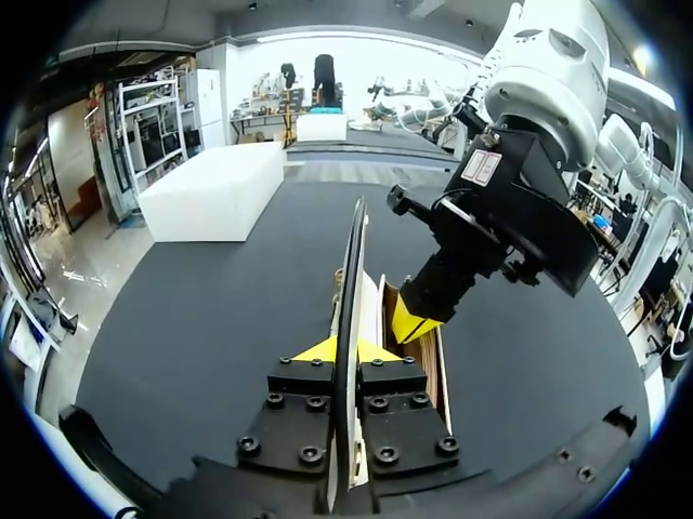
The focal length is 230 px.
Is the point at (x=186, y=132) or the point at (x=313, y=278) the nearer one?
The point at (x=313, y=278)

From the camera, how far is the point at (x=488, y=425)?
19.8 cm

Depth of the point at (x=269, y=247) from the viewer?
47.6 cm

From the camera, how far is the point at (x=465, y=245)?
13.8 cm

Can you tell me which is farther away, the point at (x=300, y=216) or the point at (x=225, y=101)?
The point at (x=225, y=101)

Using depth, how far is the point at (x=225, y=101) from the point at (x=269, y=247)?
569.2 cm

